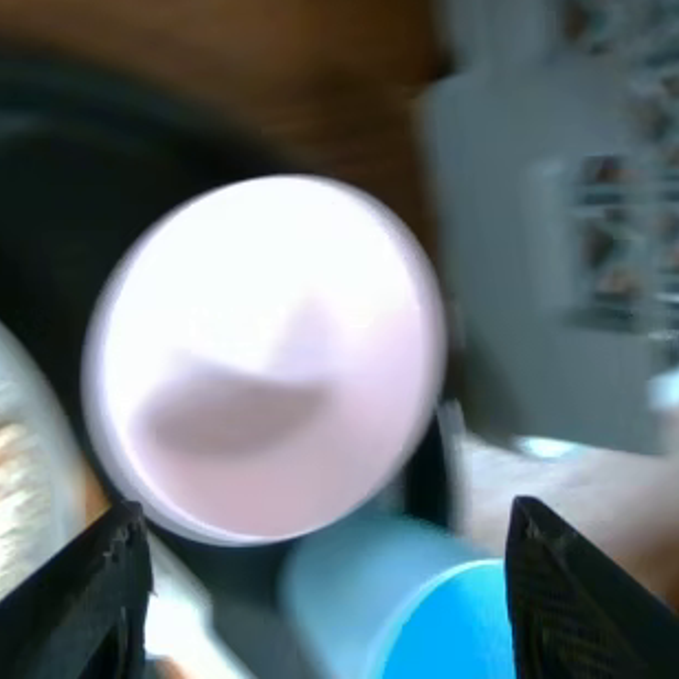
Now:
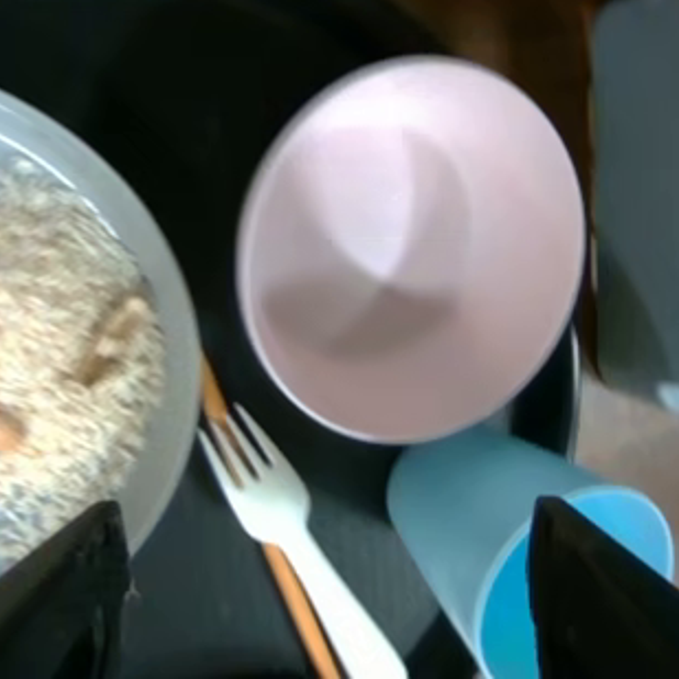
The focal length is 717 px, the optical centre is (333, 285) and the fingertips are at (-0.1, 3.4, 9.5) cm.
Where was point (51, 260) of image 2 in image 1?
out of view
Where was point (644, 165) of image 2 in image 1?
[483, 236]
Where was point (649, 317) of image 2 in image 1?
[507, 377]
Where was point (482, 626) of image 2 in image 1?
out of view
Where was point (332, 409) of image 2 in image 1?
[217, 515]
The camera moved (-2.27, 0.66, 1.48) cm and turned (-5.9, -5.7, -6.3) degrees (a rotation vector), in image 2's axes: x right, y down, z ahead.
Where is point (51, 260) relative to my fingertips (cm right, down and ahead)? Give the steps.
Same point in image 1: out of view, so can't triangulate
Estimated depth ≈ 21.7 cm
Right of the camera = (x − centre x) × depth ÷ focal length = (51 − 333) × 21.7 ÷ 717 = -8.5 cm
Down from the camera = (y − centre y) × depth ÷ focal length = (260 − 285) × 21.7 ÷ 717 = -0.8 cm
From the fingertips = (right, down, depth) − fingertips = (-8.5, -0.8, 21.7) − (-0.1, 3.4, 9.5) = (-8.4, -4.2, 12.2) cm
Between the fingers? no
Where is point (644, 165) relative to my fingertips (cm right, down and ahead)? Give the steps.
Same point in image 1: (483, 236)
Lens distortion: small
Corrected for the turn = (483, 236) rotated by (5.9, 5.7, 6.3) degrees = (570, 180)
Disparity in x = 570 − 644 = -74 px
Pixels from centre = 570 − 333 = 237 px
Depth = (focal length × move right − pixels from centre × move ahead) ÷ disparity = (717 × (-2.27) − 237 × 1.48) ÷ (-74) = (-1627.59 − 350.76) ÷ (-74) = -1978.35 ÷ (-74) = 26.7 cm
Right of the camera = (x − centre x) × depth ÷ focal length = (644 − 333) × 26.7 ÷ 717 = 11.6 cm
Down from the camera = (y − centre y) × depth ÷ focal length = (165 − 285) × 26.7 ÷ 717 = -4.5 cm
From the fingertips = (right, down, depth) − fingertips = (11.6, -4.5, 26.7) − (-0.1, 3.4, 9.5) = (11.7, -7.9, 17.2) cm
Between the fingers? no
